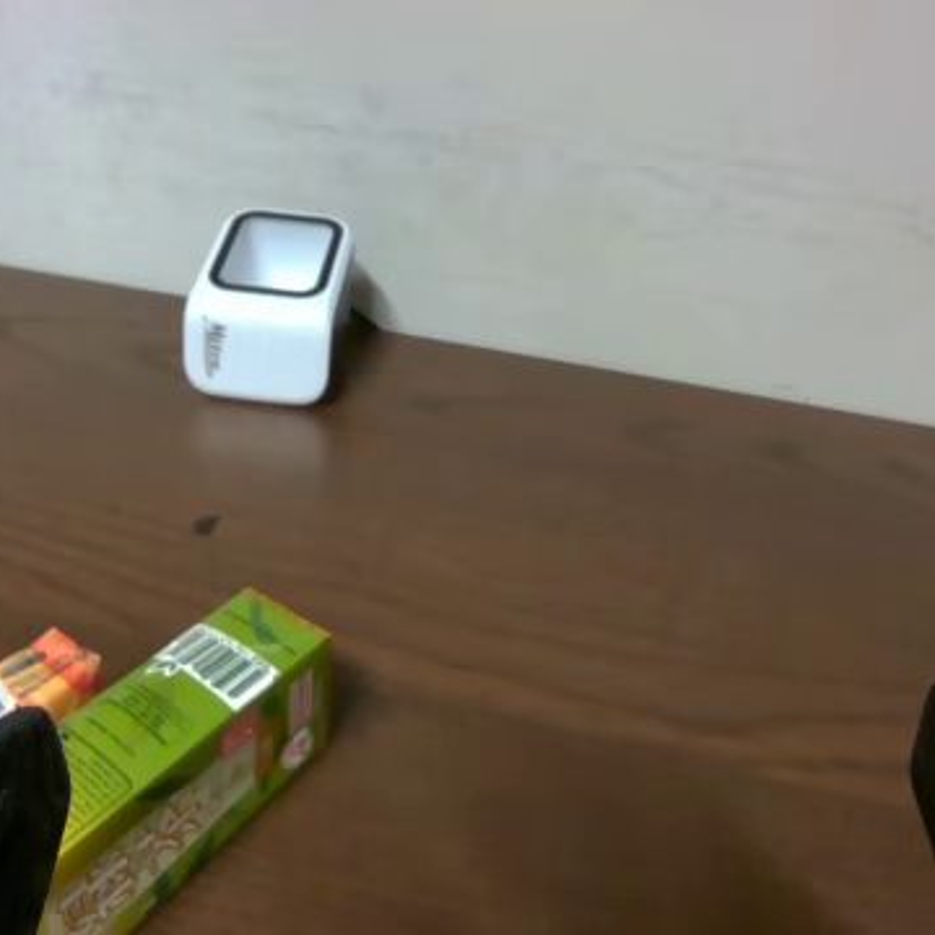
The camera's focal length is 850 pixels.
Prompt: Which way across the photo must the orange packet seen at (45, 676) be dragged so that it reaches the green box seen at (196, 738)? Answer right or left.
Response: Right.

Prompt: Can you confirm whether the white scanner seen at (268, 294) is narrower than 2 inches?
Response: No.

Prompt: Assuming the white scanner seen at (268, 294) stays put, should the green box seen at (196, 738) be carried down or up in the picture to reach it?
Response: Up.

